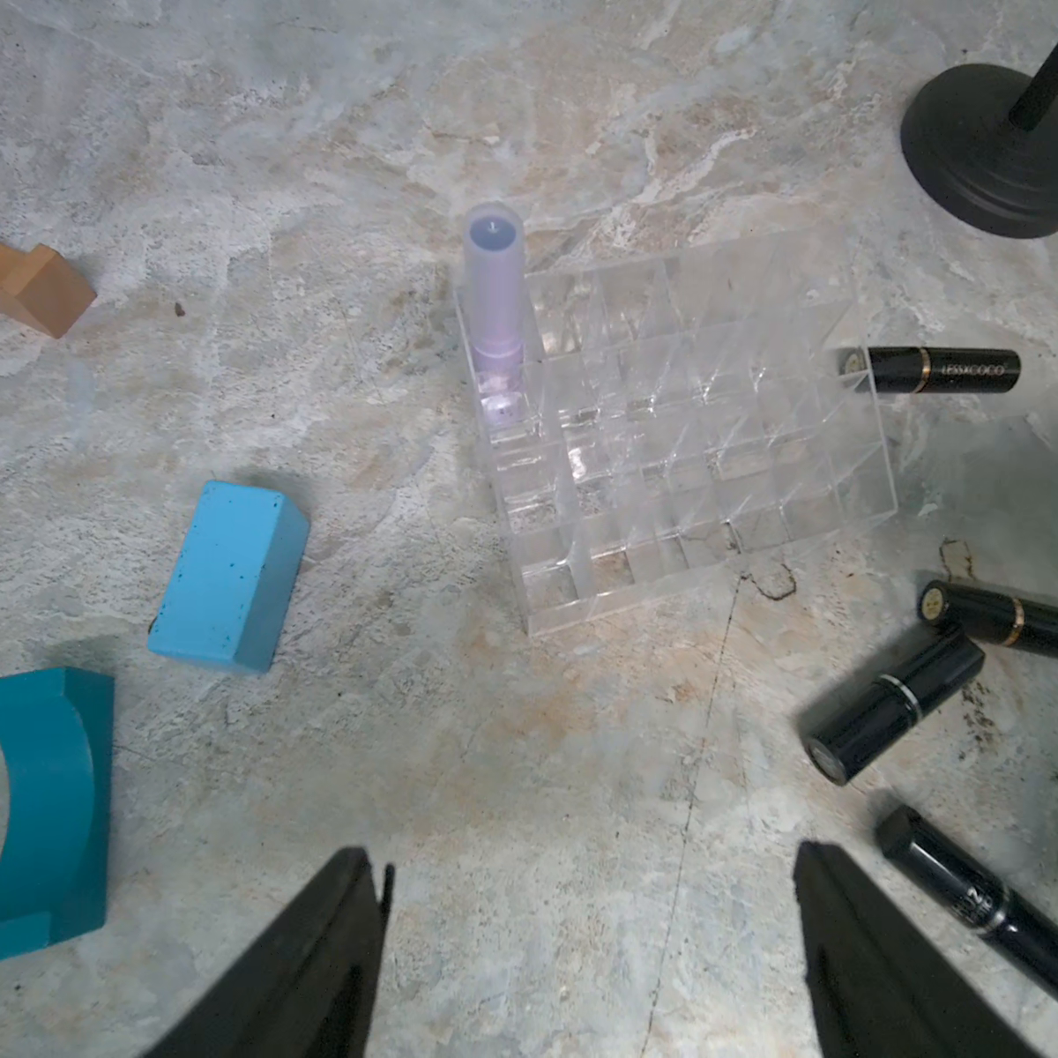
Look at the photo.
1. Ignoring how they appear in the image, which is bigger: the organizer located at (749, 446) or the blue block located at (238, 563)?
organizer
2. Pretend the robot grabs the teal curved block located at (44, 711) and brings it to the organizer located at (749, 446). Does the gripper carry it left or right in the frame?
right
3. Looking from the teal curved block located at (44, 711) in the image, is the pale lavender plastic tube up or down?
up
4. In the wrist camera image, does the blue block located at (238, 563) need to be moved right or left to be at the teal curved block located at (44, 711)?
left
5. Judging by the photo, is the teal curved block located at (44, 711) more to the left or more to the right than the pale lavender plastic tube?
left
